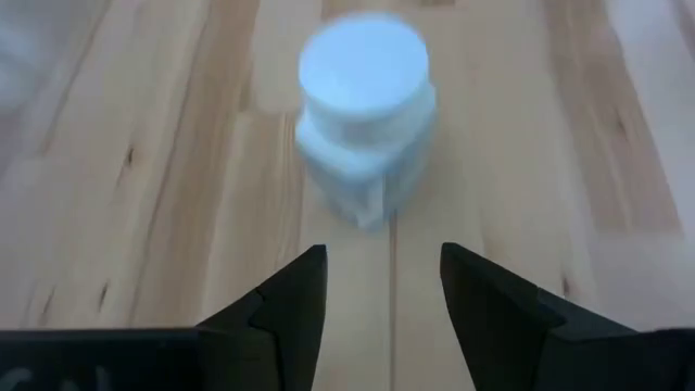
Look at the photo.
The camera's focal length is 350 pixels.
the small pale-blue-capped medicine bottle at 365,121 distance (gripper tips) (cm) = 4.3
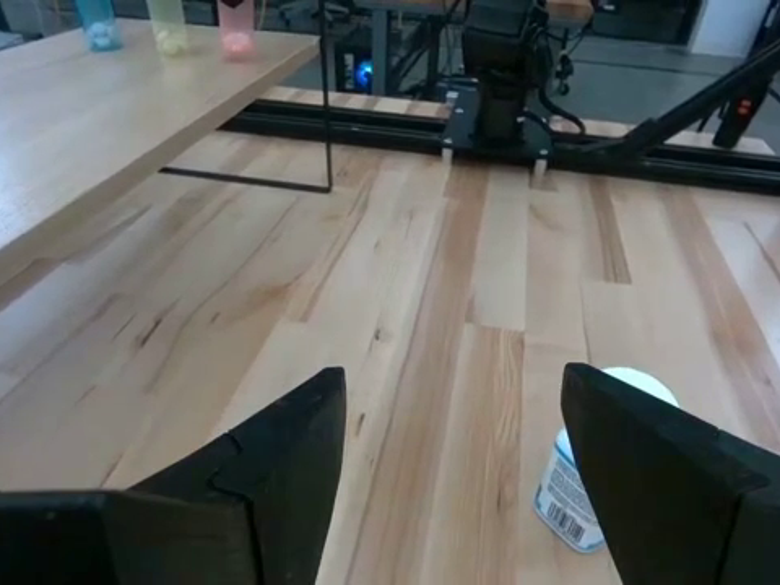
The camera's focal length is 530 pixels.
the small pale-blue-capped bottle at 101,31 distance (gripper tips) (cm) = 41.4
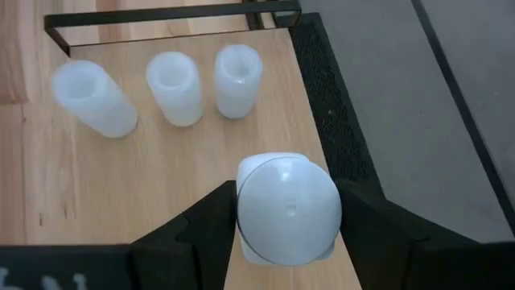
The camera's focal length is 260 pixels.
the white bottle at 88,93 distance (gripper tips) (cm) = 13.0
